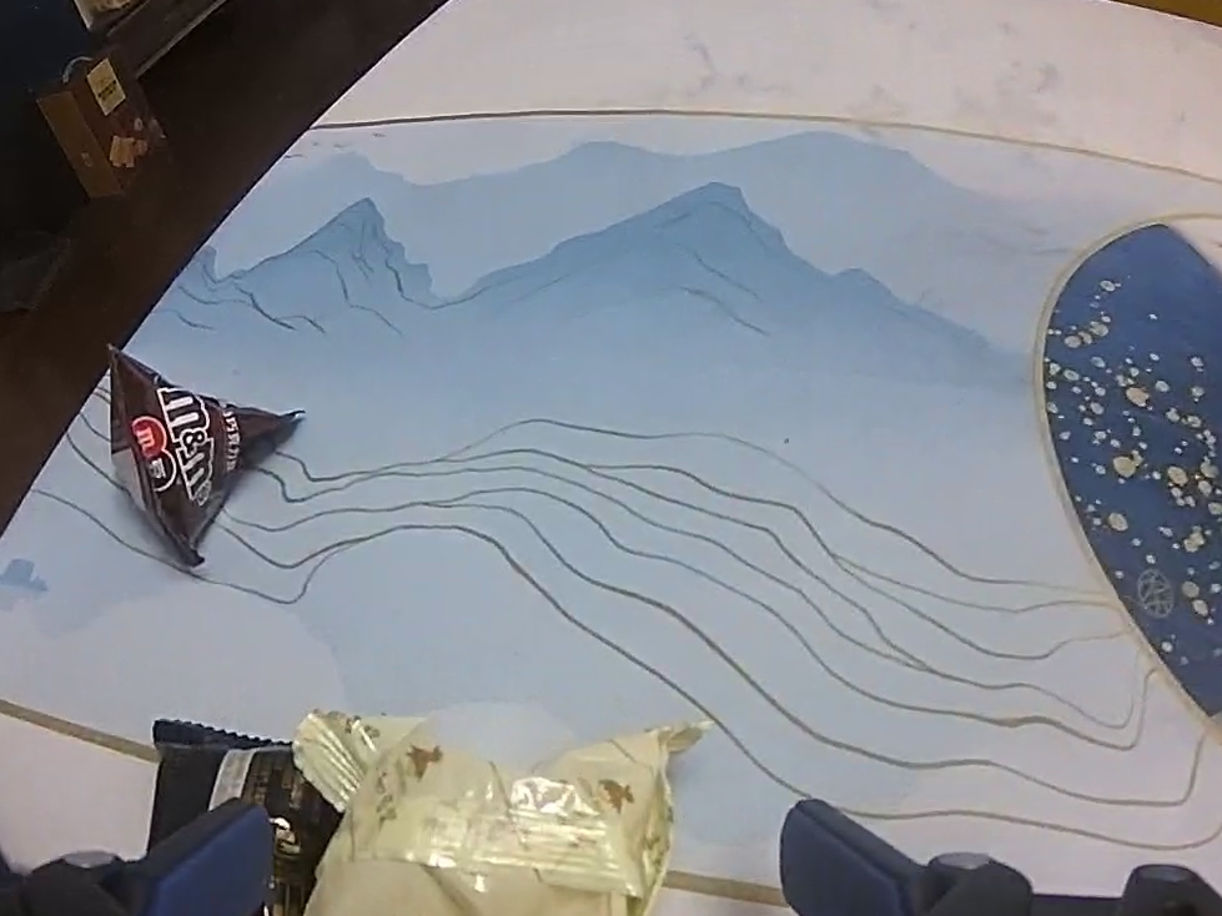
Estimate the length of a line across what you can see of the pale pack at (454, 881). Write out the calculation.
True size ~ 6.0 cm
Edge pixels: (316, 873), (659, 893)
Size in pixels = sqrt((659 - 316)**2 + (893 - 873)**2) = 344 px
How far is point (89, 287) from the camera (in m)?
1.71
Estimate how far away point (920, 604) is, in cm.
20.3
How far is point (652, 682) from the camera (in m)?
0.21
